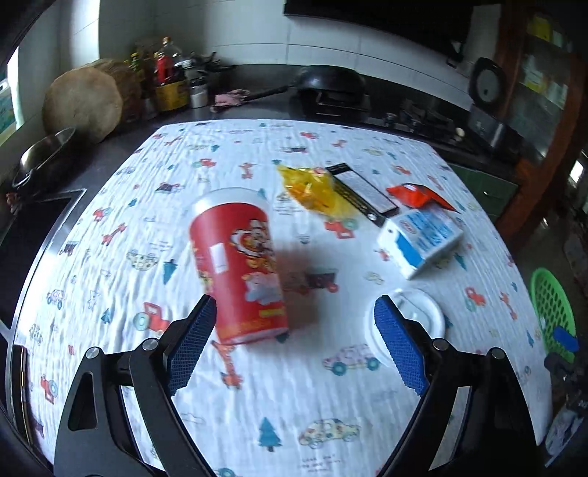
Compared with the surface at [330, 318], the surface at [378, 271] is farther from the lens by four centimetres.
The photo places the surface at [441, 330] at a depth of eighteen centimetres.
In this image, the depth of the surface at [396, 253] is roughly twenty-four centimetres.
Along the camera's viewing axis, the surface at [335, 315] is twenty centimetres out.
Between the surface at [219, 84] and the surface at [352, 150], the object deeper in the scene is the surface at [219, 84].
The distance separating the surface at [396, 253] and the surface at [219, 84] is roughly ninety-three centimetres.
